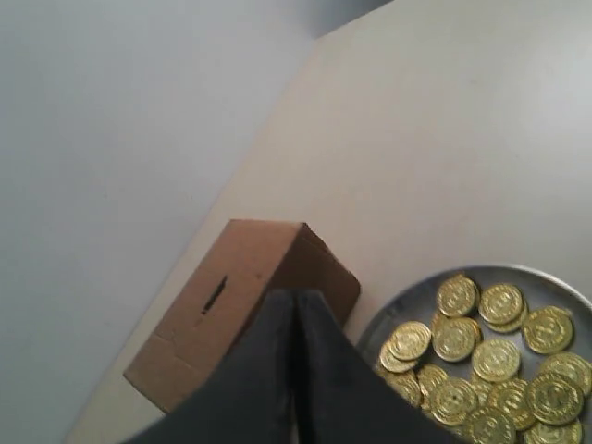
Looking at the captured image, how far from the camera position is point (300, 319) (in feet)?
0.320

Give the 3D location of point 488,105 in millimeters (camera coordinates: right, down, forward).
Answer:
(225, -111, 531)

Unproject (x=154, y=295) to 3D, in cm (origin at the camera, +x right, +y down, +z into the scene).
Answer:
(-22.9, 15.5, 75.2)

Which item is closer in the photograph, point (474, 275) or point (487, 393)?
point (487, 393)

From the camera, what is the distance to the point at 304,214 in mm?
626

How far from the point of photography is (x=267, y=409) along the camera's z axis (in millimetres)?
66

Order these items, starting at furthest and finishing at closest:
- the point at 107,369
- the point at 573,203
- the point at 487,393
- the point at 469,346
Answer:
1. the point at 107,369
2. the point at 573,203
3. the point at 469,346
4. the point at 487,393

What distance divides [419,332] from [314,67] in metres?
0.716

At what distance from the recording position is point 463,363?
0.350 m

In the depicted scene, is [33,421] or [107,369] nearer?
[33,421]

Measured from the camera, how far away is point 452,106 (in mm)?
572

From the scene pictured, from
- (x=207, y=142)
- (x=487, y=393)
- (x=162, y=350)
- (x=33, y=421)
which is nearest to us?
(x=487, y=393)

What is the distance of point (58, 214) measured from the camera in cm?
66.0

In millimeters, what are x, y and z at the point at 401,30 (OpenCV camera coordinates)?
(192, -304, 818)

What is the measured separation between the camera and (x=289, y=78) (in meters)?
1.012

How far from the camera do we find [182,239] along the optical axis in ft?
2.608

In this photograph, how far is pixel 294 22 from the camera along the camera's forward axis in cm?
103.9

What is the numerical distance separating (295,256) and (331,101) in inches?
18.46

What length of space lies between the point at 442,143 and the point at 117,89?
0.511m

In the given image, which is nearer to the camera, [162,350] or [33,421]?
[162,350]

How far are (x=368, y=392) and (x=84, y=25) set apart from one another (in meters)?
0.777

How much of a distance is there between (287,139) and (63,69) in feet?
1.210

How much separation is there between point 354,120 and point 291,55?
1.266ft
